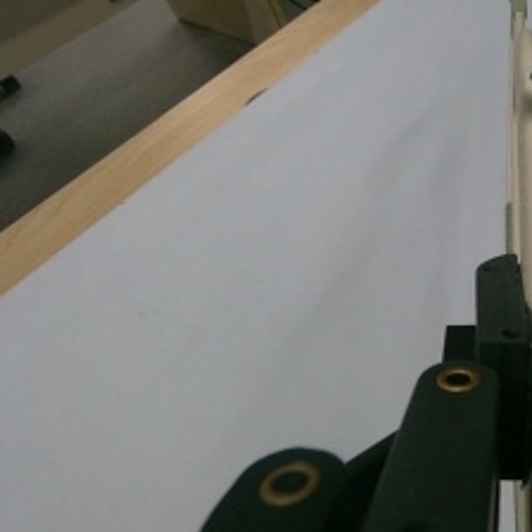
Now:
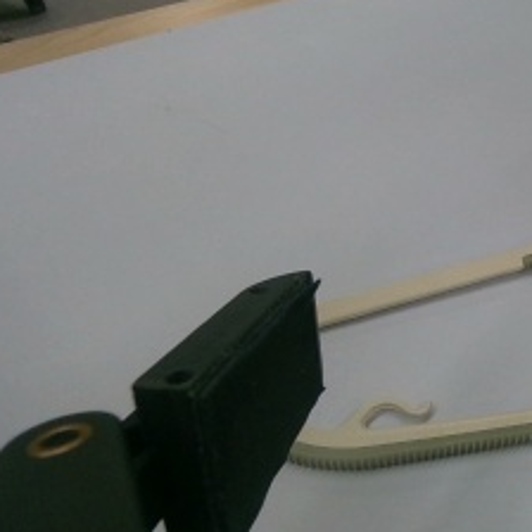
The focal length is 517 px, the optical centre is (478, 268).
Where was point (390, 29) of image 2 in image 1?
[338, 132]
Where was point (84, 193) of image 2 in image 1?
[90, 452]
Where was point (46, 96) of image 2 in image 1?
[29, 329]
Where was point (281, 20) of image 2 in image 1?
[227, 152]
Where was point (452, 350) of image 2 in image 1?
out of view
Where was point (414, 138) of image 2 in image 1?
[386, 291]
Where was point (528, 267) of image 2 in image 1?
hidden
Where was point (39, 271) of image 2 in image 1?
out of view
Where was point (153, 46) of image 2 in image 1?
[112, 228]
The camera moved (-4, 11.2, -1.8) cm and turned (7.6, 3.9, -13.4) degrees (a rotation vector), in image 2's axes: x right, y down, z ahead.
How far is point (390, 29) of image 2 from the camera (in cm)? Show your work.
In image 1: (338, 132)
Lens distortion: small
With the camera's turn undone = (338, 132) rotated by (-7.6, -3.9, 13.4) degrees = (332, 169)
Shift in y = 169 − 29 = 140 px
Pixels from centre = 169 − 268 = -99 px
Depth = (focal length × move down − pixels from centre × move ahead) ÷ shift = (517 × 11.2 − (-99) × (-1.8)) ÷ 140 = (5790.4 − 178.2) ÷ 140 = 5612.2 ÷ 140 = 40.1 cm
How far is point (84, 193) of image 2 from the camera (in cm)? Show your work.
In image 1: (90, 452)
Lens distortion: small
With the camera's turn undone = (90, 452) rotated by (-7.6, -3.9, 13.4) degrees = (-34, 434)
Shift in y = 434 − 193 = 241 px
Pixels from centre = 434 − 268 = 166 px
Depth = (focal length × move down − pixels from centre × move ahead) ÷ shift = (517 × 11.2 − 166 × (-1.8)) ÷ 241 = (5790.4 − (-298.8)) ÷ 241 = 6089.2 ÷ 241 = 25.3 cm
